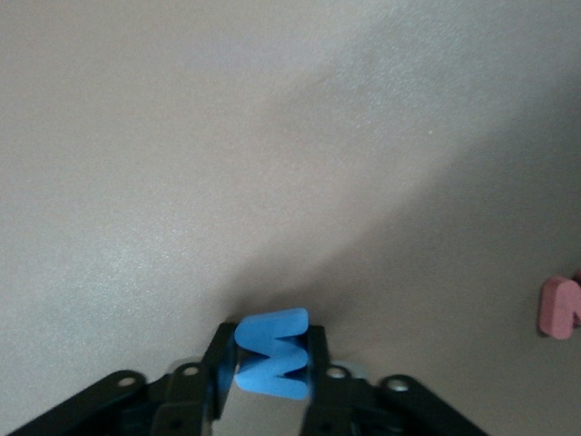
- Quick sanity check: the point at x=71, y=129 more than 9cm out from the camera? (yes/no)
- Yes
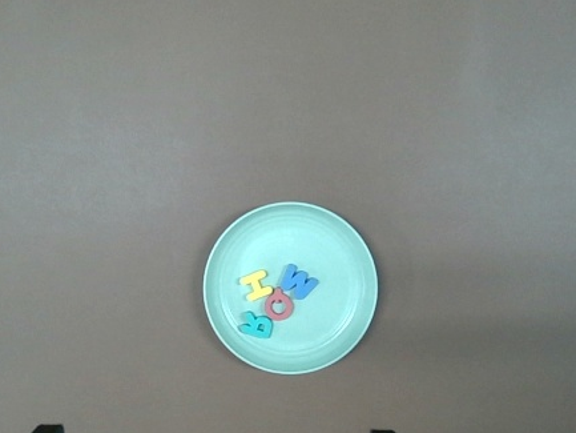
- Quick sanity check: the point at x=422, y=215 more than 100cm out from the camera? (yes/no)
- No
